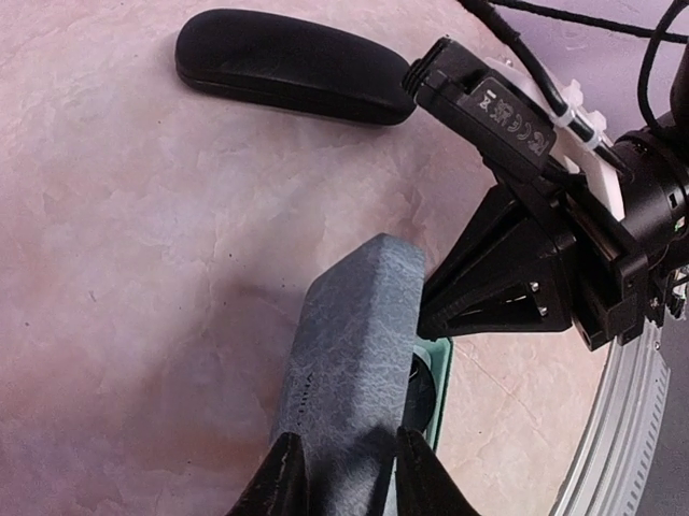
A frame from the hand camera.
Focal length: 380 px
How far off is the lid at pixel <355, 323> from whoever took this picture?
A. 4.4 inches B. 13.8 inches C. 24.4 inches D. 7.8 inches

A

How far does the camera sit from the surface at <323, 45>?
A. 8.2 inches B. 13.1 inches

A

Okay, the surface at <500, 473> versus the surface at <311, 381>: which one's closer to the camera?
A. the surface at <311, 381> B. the surface at <500, 473>

A

Tell me which of the surface at <649, 289> and the surface at <39, 230> is more distant from the lens.
A. the surface at <649, 289> B. the surface at <39, 230>

A

